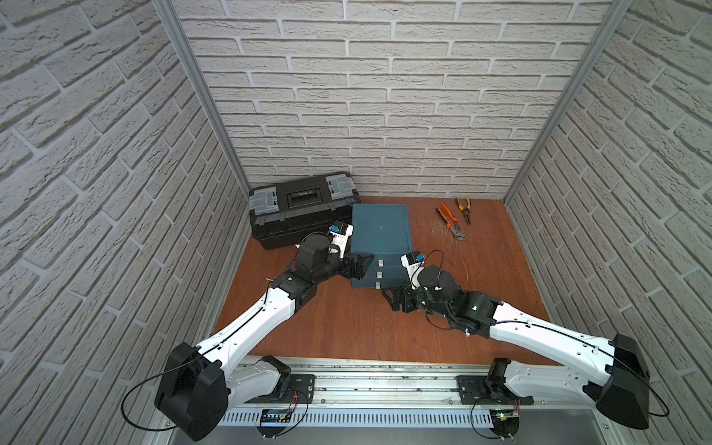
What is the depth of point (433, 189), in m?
1.237
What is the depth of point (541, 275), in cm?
103.5
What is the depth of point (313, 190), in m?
1.014
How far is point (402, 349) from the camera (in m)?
0.830
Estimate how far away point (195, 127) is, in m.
0.862
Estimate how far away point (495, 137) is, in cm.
103.0
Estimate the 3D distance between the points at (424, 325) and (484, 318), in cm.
38.3
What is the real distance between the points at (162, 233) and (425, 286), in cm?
70.1
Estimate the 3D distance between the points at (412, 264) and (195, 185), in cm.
72.9
